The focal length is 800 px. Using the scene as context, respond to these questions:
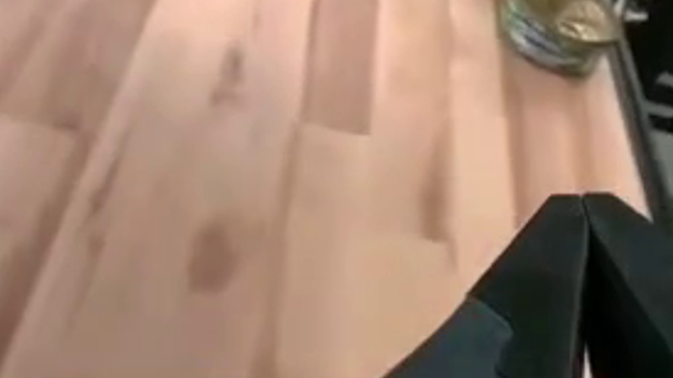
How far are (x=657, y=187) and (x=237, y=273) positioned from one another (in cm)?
27.8

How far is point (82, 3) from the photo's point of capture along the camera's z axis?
46.9cm

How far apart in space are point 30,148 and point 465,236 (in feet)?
0.697

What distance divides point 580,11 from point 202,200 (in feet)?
1.016

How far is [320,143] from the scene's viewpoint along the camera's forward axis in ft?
1.464

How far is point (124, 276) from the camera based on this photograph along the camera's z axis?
0.370 metres

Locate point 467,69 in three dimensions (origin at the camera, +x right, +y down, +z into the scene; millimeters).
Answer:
(87, -79, 523)

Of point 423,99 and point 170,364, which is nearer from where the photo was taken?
point 170,364

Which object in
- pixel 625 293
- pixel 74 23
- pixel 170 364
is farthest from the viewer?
pixel 74 23

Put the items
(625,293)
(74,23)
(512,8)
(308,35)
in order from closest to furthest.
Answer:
(625,293)
(74,23)
(308,35)
(512,8)

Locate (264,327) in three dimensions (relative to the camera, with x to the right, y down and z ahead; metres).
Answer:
(-0.029, 0.059, 0.370)

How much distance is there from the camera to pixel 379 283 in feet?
1.307

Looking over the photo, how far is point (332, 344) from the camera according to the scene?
0.372m

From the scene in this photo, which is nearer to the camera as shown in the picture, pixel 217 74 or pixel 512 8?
pixel 217 74

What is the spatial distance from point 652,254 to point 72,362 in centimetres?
29.8

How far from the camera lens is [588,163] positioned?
49.6cm

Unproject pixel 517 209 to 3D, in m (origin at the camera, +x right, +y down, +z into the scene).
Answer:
(0.103, 0.013, 0.452)

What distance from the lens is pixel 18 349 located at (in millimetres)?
341

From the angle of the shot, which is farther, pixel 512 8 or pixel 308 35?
pixel 512 8

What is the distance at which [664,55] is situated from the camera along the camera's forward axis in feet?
2.480

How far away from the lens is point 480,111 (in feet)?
1.640

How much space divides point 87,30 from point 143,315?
174mm

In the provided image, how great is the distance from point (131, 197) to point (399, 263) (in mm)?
129
